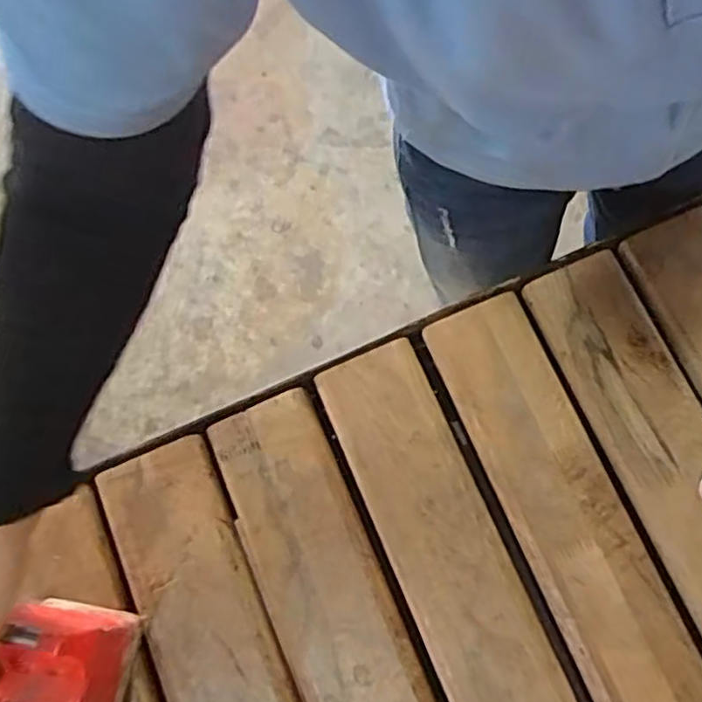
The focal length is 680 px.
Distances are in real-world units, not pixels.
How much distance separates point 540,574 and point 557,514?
0.164 feet

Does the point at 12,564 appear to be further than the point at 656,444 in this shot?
No

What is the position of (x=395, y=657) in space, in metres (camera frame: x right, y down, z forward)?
(0.037, 0.241, 0.520)

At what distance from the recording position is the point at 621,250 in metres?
0.601

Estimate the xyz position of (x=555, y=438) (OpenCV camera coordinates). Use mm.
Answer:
(175, 75, 550)

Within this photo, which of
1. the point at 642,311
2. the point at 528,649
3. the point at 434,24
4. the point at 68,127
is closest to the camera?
the point at 434,24

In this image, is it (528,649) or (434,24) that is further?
(528,649)

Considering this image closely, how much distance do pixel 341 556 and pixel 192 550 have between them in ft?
0.399

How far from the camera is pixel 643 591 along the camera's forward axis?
500 mm

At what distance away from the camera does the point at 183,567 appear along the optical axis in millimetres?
569

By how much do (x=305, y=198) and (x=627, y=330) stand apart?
103.5 centimetres

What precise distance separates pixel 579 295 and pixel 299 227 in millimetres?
962

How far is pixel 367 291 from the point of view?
1408 millimetres

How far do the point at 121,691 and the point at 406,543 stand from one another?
242 millimetres

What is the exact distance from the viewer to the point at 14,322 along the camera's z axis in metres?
0.400

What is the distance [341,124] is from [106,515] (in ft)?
3.841

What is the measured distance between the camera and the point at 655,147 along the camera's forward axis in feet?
1.424

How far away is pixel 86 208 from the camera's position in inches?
15.21

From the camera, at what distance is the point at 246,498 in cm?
57.8

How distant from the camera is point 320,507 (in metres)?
0.568

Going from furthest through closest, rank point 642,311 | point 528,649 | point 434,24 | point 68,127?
1. point 642,311
2. point 528,649
3. point 68,127
4. point 434,24

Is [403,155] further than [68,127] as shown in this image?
Yes

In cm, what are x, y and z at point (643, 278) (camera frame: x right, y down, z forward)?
(26.9, -6.5, 58.5)
